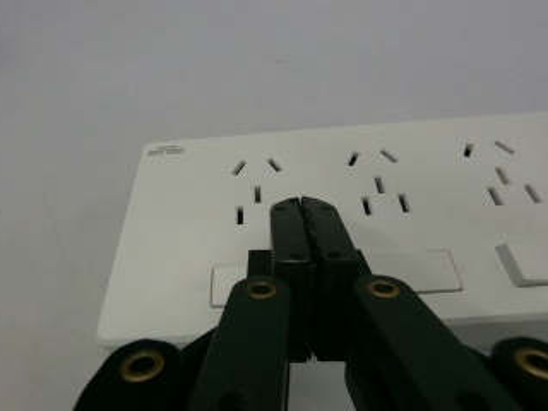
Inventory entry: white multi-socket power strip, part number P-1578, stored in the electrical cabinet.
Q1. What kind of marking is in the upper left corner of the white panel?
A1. Small grey printed lettering

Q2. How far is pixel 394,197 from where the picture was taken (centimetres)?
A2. The z-distance from the camera to pixel 394,197 is 12.9 centimetres.

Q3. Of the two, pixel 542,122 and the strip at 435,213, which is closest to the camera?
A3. Of pixel 542,122 and the strip at 435,213, the one in front from the camera's view is the strip at 435,213.

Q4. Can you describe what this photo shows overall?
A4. A white power strip with several sets of socket slots lies on a plain, pale surface. The black jaws of a gripper reach in from the bottom of the photo and cover part of the strip. The right end of the strip runs out of view.

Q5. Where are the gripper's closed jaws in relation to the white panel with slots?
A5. The closed jaws are in front of the panel, hiding part of it from the camera.

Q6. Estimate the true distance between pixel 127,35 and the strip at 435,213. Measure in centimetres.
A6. In the real scene, pixel 127,35 and the strip at 435,213 are separated by 25.6 centimetres, point to point.

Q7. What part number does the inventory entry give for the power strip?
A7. P-1578

